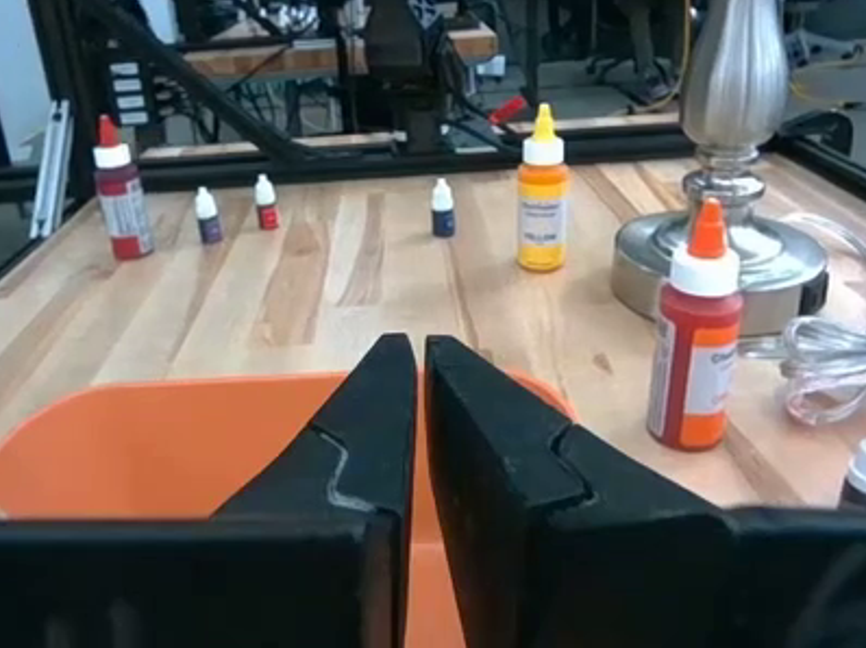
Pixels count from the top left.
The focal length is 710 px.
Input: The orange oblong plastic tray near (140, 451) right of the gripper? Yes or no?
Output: no
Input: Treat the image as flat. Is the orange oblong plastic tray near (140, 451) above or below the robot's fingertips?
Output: below
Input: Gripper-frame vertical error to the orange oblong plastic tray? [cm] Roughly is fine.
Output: 12cm down
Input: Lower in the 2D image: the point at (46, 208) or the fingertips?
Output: the fingertips
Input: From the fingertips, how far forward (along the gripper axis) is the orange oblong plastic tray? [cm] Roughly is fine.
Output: approx. 14cm
